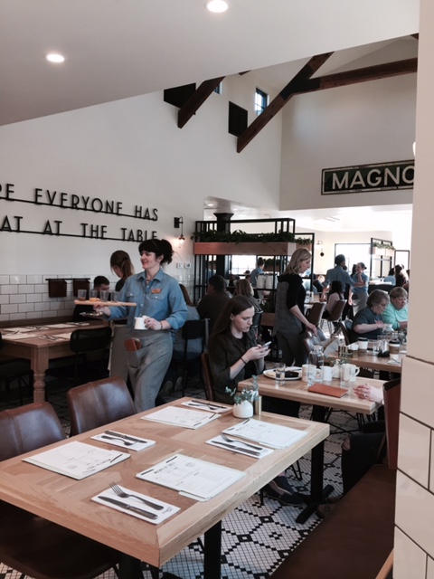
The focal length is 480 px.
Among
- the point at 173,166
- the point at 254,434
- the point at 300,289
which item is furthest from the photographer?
the point at 173,166

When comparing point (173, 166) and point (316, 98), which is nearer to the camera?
point (173, 166)

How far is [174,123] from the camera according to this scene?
336 inches

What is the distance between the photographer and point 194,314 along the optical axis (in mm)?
5922

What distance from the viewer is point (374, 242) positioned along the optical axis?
771 inches

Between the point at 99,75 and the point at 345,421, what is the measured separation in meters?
3.93

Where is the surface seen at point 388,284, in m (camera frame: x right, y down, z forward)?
(4.22, -0.12, 11.91)

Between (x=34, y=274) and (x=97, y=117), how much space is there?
2523 millimetres

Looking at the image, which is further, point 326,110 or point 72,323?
point 326,110

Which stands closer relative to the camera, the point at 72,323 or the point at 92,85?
the point at 92,85

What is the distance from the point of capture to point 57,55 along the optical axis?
3.41 m

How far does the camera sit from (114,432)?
2248 mm

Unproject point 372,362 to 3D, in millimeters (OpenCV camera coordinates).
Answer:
(1299, 610, 4051)

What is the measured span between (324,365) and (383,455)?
0.78m

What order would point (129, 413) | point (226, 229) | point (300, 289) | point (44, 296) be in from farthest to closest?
point (226, 229) → point (44, 296) → point (300, 289) → point (129, 413)

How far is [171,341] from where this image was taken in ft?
12.9

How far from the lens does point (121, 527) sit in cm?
146

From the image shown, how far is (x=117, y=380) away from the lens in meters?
2.80

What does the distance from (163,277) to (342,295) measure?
6.93 meters

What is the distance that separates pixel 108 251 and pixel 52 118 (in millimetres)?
1983

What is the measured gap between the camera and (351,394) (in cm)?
299

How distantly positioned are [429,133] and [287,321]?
15.0 feet

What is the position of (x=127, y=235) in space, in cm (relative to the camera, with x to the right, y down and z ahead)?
(-141, -84, 759)
